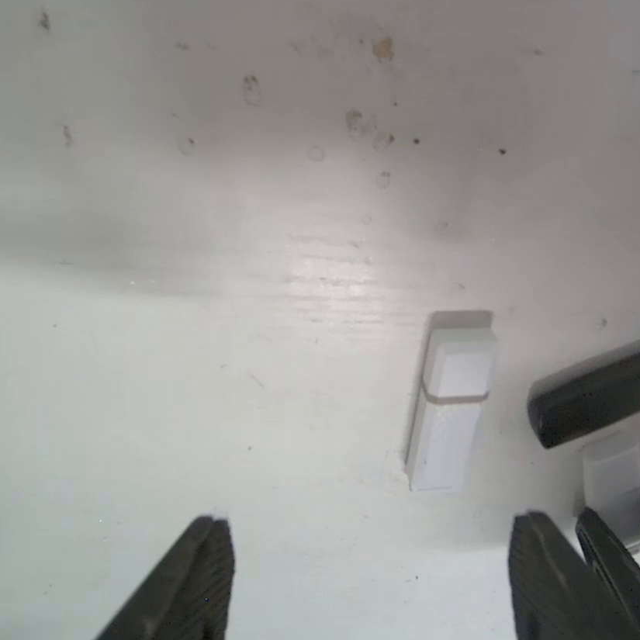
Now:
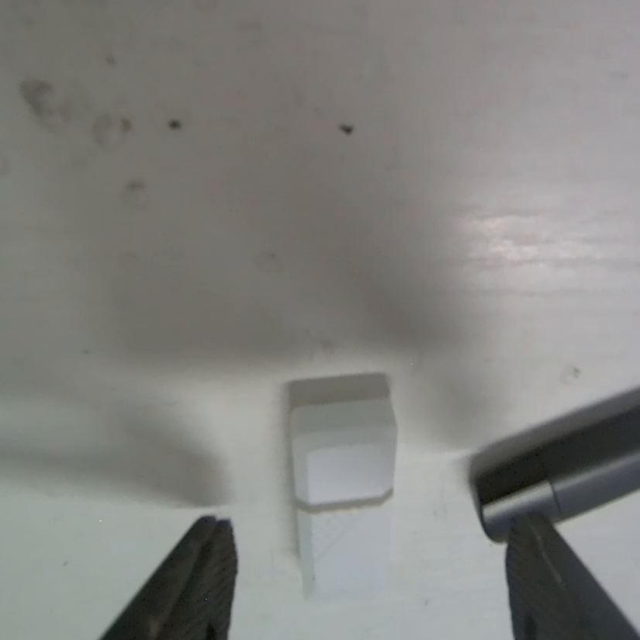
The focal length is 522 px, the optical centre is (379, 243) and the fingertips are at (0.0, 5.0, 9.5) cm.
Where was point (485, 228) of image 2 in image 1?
[562, 218]
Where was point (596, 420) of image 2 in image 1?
[616, 359]
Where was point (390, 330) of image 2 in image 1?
[499, 281]
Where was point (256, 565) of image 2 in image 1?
[374, 463]
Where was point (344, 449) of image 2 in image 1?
[468, 356]
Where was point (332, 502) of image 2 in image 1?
[452, 397]
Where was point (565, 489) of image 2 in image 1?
[597, 405]
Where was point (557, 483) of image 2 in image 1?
[592, 400]
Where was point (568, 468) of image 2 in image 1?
[599, 389]
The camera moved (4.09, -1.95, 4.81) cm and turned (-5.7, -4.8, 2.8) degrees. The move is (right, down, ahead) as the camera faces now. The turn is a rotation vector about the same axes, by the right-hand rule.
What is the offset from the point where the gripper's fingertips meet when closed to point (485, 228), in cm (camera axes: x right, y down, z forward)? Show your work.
In image 1: (562, 218)
Lens distortion: small
With the camera's turn undone = (562, 218) rotated by (5.7, 4.8, -2.8) degrees = (612, 153)
Disparity in x = 612 − 485 = 127 px
Pixels from centre = 612 − 379 = 233 px
Depth = (focal length × move right − pixels from centre × move ahead) ÷ disparity = (522 × 4.09 − 233 × 4.81) ÷ 127 = (2134.98 − 1120.73) ÷ 127 = 1014.25 ÷ 127 = 8.0 cm
Right of the camera = (x − centre x) × depth ÷ focal length = (485 − 379) × 8.0 ÷ 522 = 1.6 cm
Down from the camera = (y − centre y) × depth ÷ focal length = (228 − 243) × 8.0 ÷ 522 = -0.2 cm
Offset = (right, down, depth) − fingertips = (1.6, -0.2, 8.0) − (0.0, 5.0, 9.5) = (1.6, -5.2, -1.5) cm
Would the fingertips close on that exact spot? no
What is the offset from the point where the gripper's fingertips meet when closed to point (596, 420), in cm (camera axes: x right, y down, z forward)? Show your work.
In image 1: (616, 359)
Lens distortion: small
With the camera's turn undone = (616, 359) rotated by (5.7, 4.8, -2.8) degrees = (671, 296)
Disparity in y = 296 − 420 = -124 px
Pixels from centre = 296 − 243 = 53 px
Depth = (focal length × move down − pixels from centre × move ahead) ÷ disparity = (522 × (-1.95) − 53 × 4.81) ÷ (-124) = (-1017.9 − 254.93) ÷ (-124) = -1272.83 ÷ (-124) = 10.3 cm
Right of the camera ≈ 4.3 cm
Down from the camera ≈ 3.3 cm
Offset = (right, down, depth) − fingertips = (4.3, 3.3, 10.3) − (0.0, 5.0, 9.5) = (4.3, -1.7, 0.8) cm
Would the fingertips close on that exact spot? maybe
